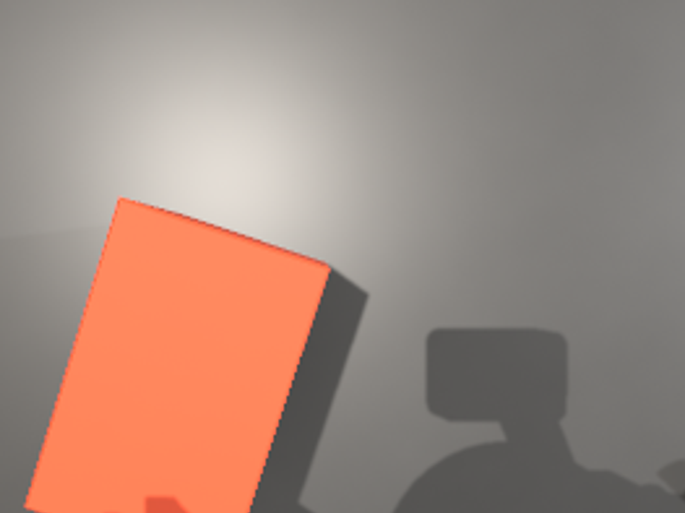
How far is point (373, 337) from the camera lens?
0.905 ft

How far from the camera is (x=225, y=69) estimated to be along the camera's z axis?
0.896 feet

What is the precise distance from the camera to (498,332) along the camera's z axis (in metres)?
0.278

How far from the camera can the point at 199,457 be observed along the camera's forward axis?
18.2 cm

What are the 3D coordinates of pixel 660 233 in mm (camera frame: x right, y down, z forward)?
(123, -8, 280)

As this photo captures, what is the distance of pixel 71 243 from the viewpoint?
10.68 inches

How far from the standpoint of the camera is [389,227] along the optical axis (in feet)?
0.905

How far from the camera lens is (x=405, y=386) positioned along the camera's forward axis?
27.6 cm

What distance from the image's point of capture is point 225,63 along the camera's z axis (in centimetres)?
27.3

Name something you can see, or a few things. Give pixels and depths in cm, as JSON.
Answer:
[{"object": "box", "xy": [175, 384], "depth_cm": 18.2}]
